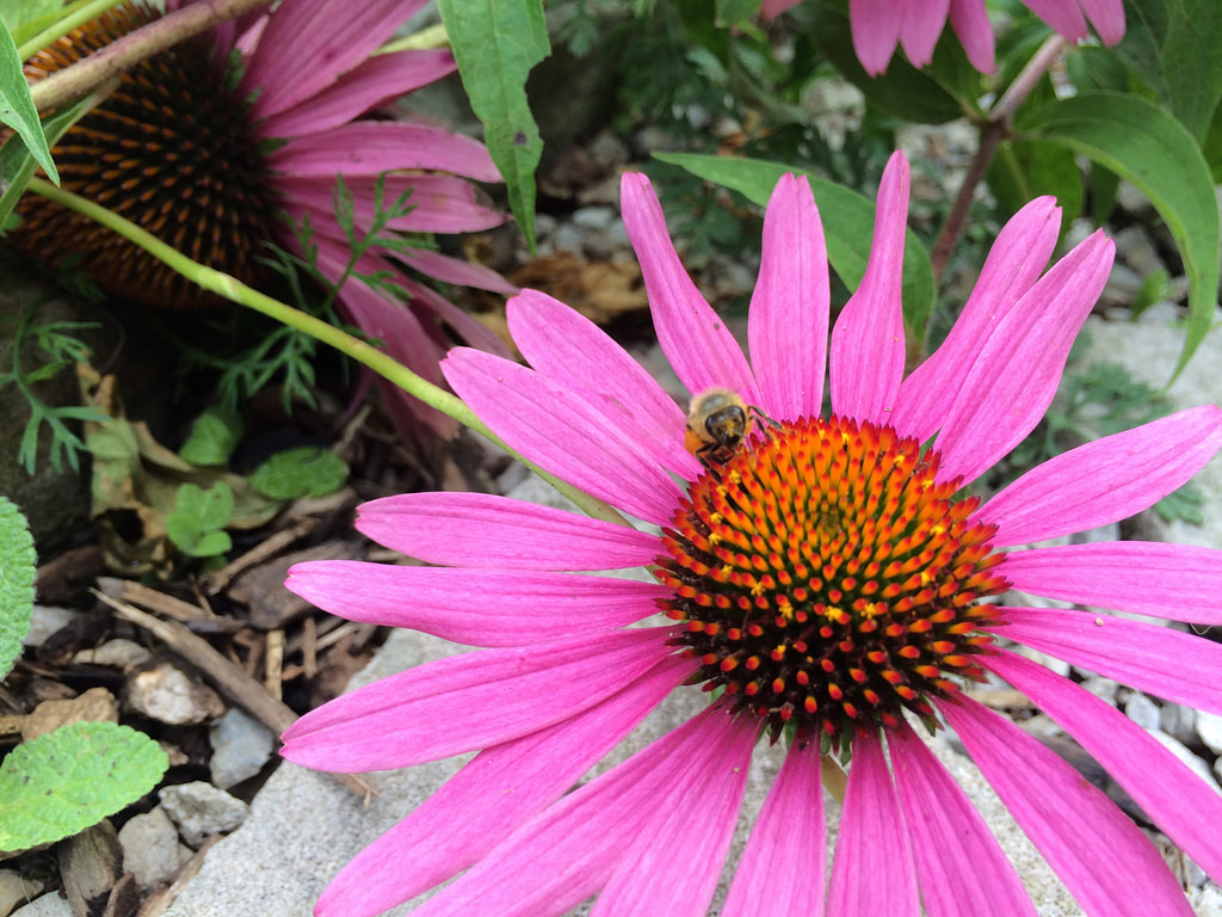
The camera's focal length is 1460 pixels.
nearest pick (the narrow pink petal at pixel [468, 701], the green leaf at pixel [834, 219])	the narrow pink petal
more distant of the green stem at pixel [313, 330] / the bee at pixel [716, 425]	the green stem
est. distance the coneflower center at pixel [829, 578] to the green leaf at pixel [834, 219]	2.4in
the coneflower center at pixel [829, 578] camera depth	5.9in
the point at [852, 340] observed depth	6.7in
viewer distance to the point at [955, 579]	6.0in
distance the green stem at pixel [313, 330] to the narrow pink petal at pixel [468, 701]	2.3in
